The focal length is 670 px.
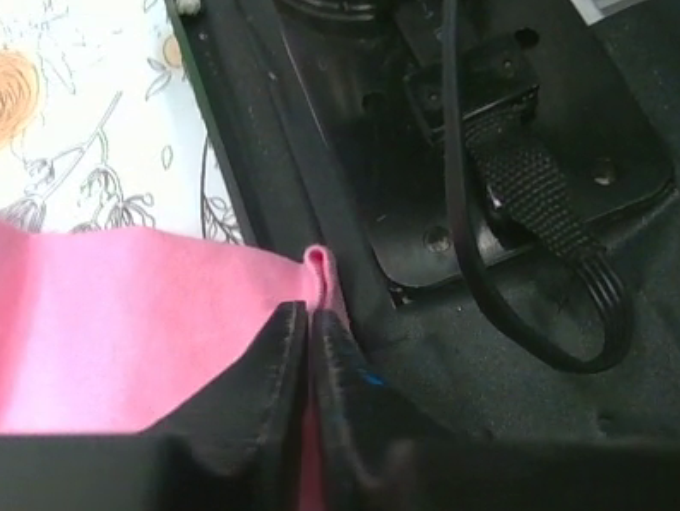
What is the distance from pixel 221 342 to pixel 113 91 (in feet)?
0.286

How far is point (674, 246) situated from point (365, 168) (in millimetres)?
71

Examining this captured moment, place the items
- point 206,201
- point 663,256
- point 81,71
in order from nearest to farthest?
point 663,256
point 206,201
point 81,71

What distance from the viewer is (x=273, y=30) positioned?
0.632 feet

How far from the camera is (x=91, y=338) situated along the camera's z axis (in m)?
0.165

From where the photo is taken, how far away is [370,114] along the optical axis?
0.169 m

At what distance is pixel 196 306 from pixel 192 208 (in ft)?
0.096

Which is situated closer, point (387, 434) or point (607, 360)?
point (387, 434)

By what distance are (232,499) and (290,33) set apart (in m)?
0.158

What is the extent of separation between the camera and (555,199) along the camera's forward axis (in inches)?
5.54

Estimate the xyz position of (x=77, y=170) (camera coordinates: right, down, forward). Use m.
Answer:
(-0.074, -0.024, 0.187)

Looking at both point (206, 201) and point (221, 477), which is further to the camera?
point (206, 201)

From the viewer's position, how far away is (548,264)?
0.502 feet

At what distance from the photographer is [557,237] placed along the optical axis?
138 mm

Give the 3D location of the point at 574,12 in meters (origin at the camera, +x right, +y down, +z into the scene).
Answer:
(0.058, -0.060, 0.166)

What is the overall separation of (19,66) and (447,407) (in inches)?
6.49

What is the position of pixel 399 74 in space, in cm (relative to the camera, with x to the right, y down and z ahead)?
(1.5, -4.6, 17.1)

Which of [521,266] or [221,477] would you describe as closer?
[221,477]

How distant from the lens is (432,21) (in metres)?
0.169

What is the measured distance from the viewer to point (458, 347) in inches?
5.93

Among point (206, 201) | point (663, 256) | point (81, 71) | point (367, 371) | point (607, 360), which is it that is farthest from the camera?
point (81, 71)

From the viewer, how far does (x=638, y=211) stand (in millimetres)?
150

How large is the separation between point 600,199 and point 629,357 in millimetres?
34
